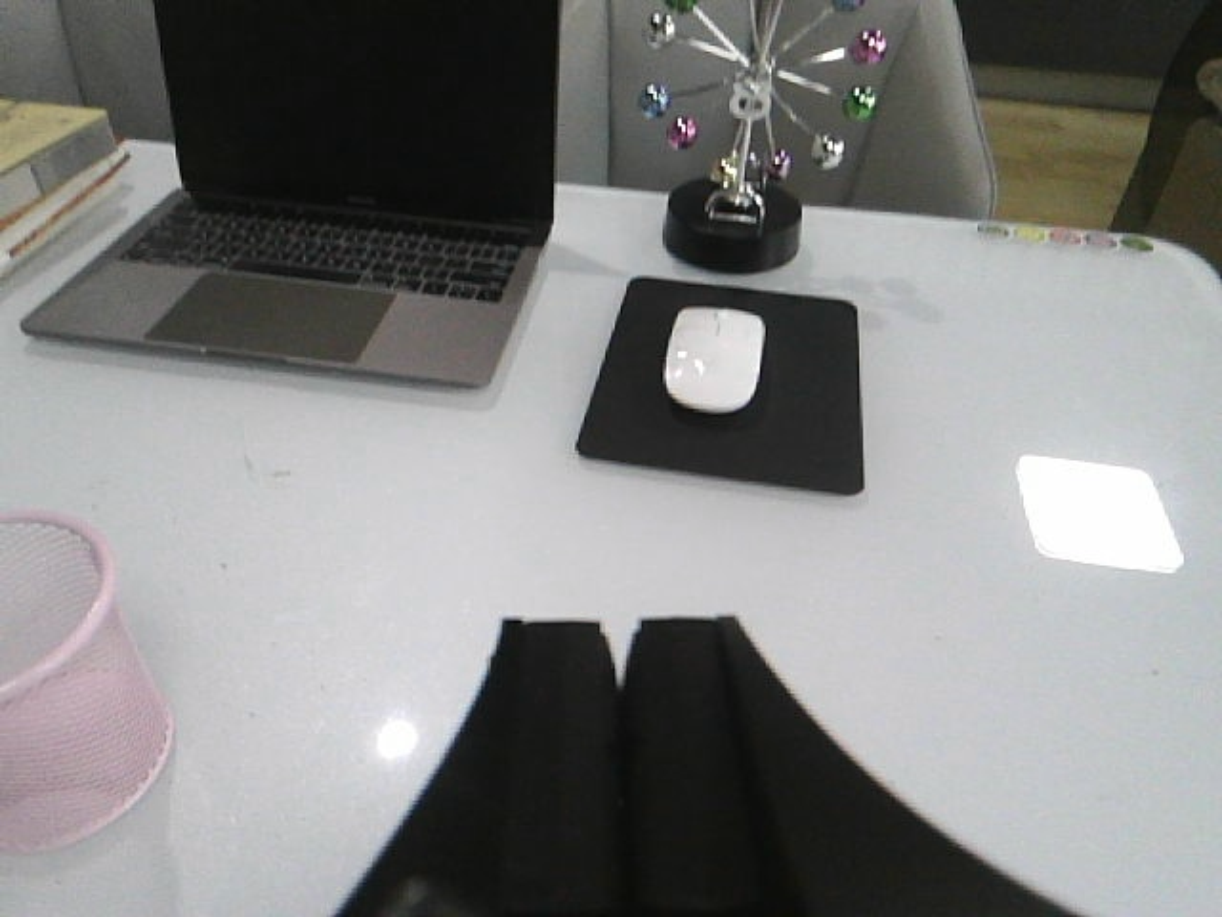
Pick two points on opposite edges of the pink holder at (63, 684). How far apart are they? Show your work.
Physical size ≈ 9.9 cm
Edges: (86, 530), (86, 837)
Size in pixels = 837 - 530 = 307 px
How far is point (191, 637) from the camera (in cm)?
35.9
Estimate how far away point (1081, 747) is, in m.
0.328
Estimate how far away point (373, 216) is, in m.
0.667
